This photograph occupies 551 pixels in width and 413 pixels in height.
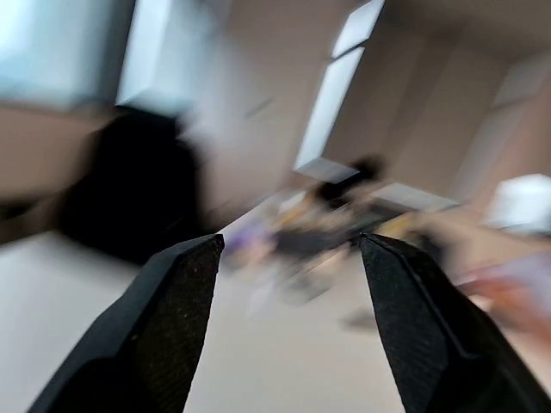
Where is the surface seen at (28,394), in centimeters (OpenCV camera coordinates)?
(-27.3, 18.2, 27.0)

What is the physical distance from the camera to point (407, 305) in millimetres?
66

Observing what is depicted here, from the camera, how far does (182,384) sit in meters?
0.068

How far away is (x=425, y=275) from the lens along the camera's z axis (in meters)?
0.065

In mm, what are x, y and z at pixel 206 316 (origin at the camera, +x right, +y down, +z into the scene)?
(-26, 30, 86)

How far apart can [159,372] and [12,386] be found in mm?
369

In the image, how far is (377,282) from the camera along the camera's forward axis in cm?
8.5

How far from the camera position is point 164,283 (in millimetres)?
62

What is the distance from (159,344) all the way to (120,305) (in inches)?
0.48

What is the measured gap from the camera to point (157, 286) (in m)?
0.061

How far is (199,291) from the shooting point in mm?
79

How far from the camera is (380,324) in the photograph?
8.4 centimetres

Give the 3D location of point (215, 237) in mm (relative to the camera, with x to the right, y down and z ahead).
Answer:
(-24, 5, 91)

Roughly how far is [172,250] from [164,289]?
1.7 centimetres

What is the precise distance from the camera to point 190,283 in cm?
7.4
